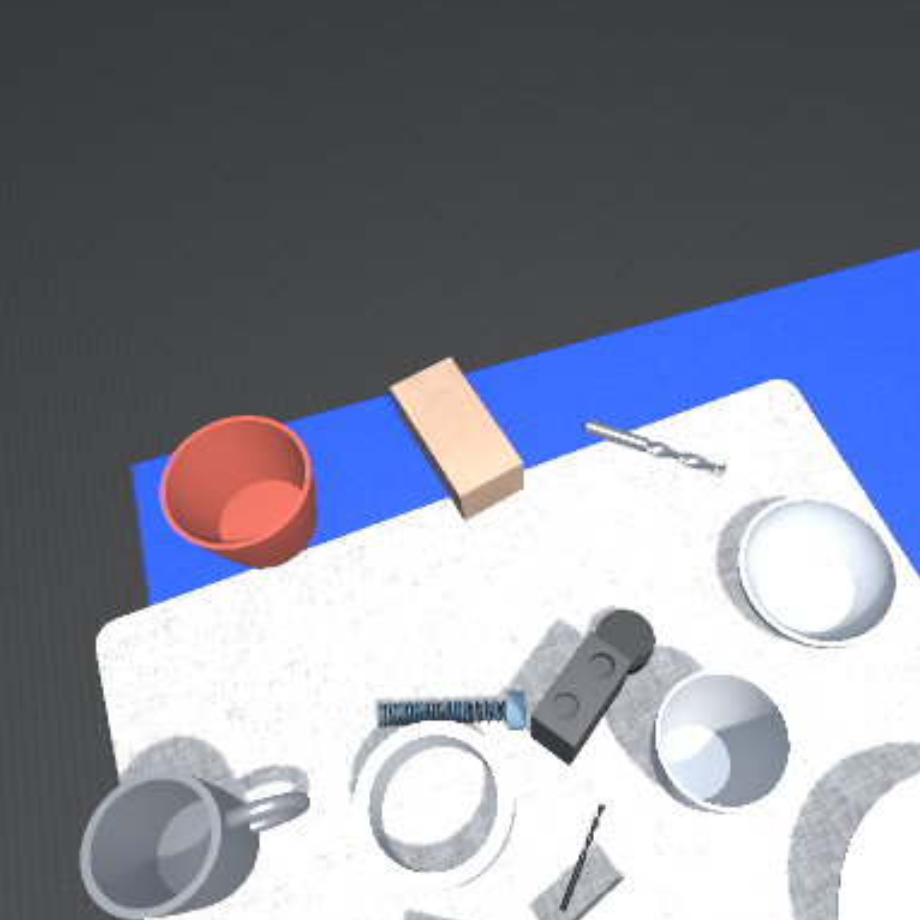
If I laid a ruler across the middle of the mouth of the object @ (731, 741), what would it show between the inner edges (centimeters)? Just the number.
7.0

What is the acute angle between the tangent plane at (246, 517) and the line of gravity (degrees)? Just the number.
90

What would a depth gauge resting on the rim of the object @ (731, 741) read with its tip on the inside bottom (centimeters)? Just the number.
9.4

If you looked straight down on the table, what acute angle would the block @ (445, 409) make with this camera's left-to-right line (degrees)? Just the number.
61

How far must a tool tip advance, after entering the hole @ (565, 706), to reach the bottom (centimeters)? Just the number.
0.7

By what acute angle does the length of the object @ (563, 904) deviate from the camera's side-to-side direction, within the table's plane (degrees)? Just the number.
64

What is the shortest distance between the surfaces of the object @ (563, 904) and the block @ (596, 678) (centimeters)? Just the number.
2.9

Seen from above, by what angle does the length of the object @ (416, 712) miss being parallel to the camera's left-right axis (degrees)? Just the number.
1

